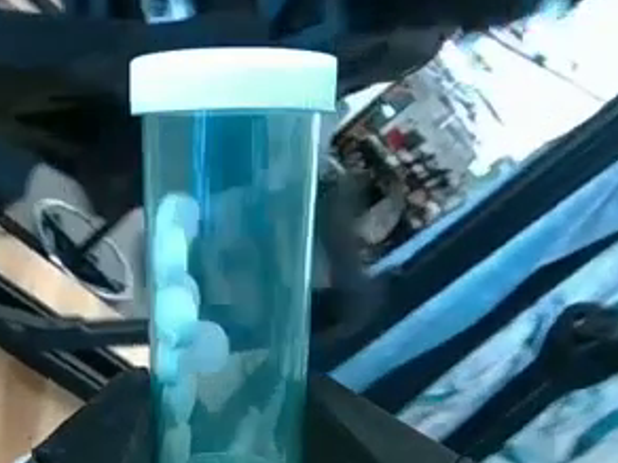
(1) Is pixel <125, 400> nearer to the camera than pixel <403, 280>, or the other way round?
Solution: pixel <125, 400>
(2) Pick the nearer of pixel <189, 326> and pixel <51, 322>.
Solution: pixel <189, 326>
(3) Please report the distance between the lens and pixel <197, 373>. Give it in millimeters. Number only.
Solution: 92
